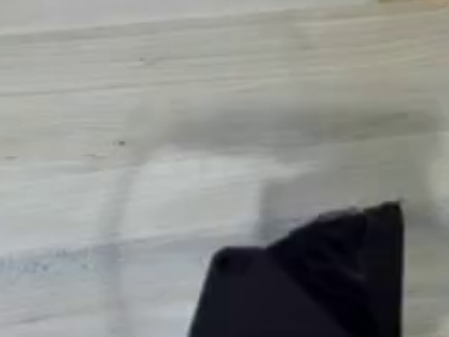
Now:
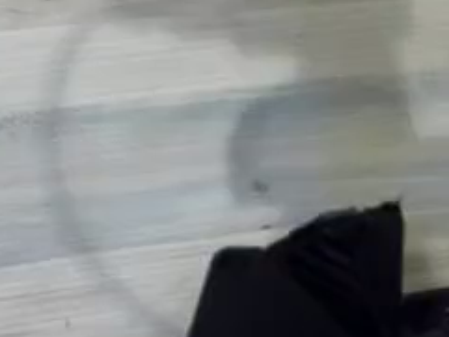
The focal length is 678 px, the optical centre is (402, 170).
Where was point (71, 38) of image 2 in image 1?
[140, 177]
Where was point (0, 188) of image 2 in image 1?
[70, 316]
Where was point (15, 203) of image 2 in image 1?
[83, 329]
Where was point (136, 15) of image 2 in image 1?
[198, 156]
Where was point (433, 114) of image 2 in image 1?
out of view
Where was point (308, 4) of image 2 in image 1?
[349, 140]
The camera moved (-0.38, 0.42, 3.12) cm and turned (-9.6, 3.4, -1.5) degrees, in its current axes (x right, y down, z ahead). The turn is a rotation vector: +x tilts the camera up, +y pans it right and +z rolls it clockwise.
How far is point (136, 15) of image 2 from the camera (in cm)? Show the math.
Match in image 1: (198, 156)
Lens distortion: small
With the camera's turn undone = (198, 156) rotated by (9.6, -3.4, 1.5) degrees = (151, 33)
Disparity in y = 33 − 15 = 18 px
Pixels from centre = 33 − 170 = -137 px
Depth = (focal length × move down − pixels from centre × move ahead) / disparity = (678 × 0.42 − (-137) × 3.12) / 18 = (284.76 − (-427.44)) / 18 = 712.2 / 18 = 39.6 cm
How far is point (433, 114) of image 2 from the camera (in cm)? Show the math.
Match in image 1: out of view, so can't triangulate
Depth ≈ 44.5 cm
